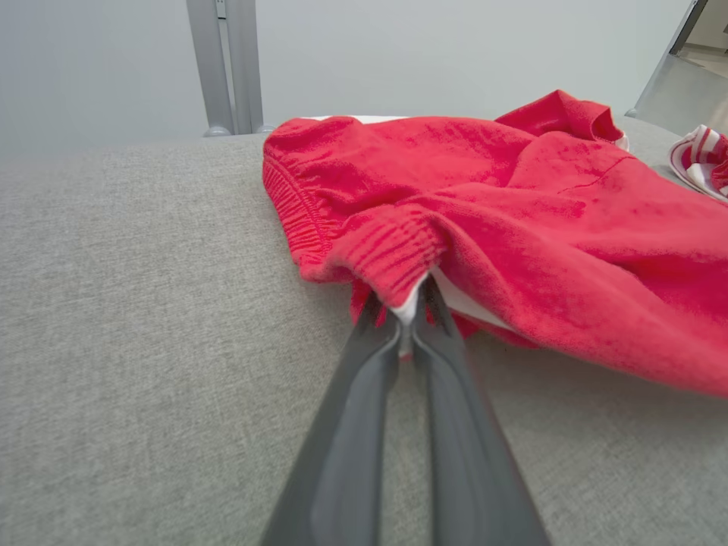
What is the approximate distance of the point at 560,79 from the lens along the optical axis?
2.392 ft

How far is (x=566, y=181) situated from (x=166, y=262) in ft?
0.70

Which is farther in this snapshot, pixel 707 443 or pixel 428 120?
pixel 428 120

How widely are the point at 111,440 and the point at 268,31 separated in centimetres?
52.6

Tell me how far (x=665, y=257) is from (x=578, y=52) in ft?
2.57

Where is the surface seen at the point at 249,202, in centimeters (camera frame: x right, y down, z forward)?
(-6.4, -4.0, 21.1)

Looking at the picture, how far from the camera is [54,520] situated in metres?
0.10

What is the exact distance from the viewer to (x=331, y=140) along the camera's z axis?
19.4cm

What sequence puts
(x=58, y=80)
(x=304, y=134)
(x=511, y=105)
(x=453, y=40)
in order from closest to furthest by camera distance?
1. (x=304, y=134)
2. (x=58, y=80)
3. (x=453, y=40)
4. (x=511, y=105)

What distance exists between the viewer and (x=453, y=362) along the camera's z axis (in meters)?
0.07

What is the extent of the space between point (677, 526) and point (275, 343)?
15.4 centimetres

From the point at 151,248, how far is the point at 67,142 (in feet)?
1.48

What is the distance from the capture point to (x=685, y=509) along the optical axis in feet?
0.38

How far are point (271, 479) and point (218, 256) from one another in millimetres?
101

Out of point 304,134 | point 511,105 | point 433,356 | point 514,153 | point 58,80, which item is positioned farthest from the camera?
point 511,105

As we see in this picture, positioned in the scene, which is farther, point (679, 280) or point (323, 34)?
point (323, 34)

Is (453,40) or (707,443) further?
(453,40)

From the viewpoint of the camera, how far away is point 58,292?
0.502 feet

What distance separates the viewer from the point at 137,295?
156mm

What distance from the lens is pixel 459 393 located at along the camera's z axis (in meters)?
0.07

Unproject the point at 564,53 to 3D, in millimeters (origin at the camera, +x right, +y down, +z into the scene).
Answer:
(401, -441, 688)

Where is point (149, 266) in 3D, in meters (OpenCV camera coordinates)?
(-0.093, -0.003, 0.167)

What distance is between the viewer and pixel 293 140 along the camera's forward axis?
0.19 m
